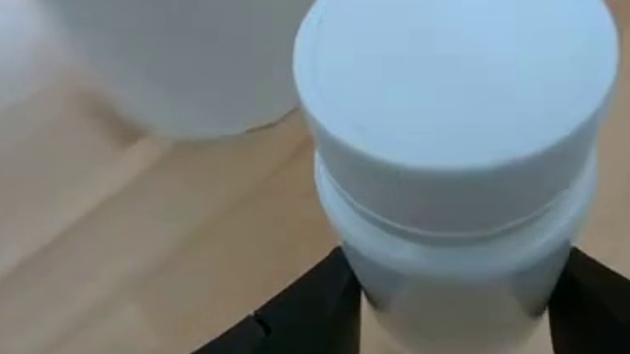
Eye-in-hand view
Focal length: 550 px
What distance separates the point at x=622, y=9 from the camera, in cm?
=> About 23.0 centimeters from the camera.
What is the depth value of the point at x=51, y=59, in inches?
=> It's roughly 9.6 inches from the lens.
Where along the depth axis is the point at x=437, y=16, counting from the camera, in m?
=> 0.063 meters, roughly.
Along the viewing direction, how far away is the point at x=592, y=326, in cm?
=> It's roughly 7.5 centimeters from the lens.
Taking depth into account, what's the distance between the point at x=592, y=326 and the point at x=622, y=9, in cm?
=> Around 20.8 centimeters.
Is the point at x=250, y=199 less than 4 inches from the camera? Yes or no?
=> no
